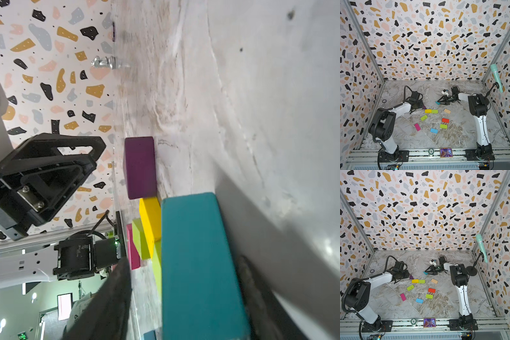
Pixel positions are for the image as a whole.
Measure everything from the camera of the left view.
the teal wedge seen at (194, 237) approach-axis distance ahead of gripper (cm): 0.6
